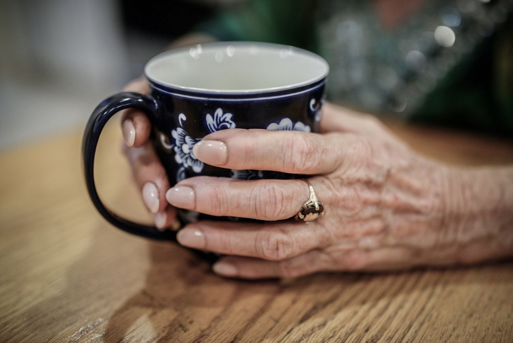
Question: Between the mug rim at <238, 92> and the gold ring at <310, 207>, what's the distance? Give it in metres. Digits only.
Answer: 0.071

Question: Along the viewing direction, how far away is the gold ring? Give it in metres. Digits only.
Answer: 0.238

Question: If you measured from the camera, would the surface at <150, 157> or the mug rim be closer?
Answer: mug rim

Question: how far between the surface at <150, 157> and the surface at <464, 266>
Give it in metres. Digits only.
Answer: 0.190

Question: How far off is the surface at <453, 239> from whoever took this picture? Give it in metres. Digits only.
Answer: 0.275

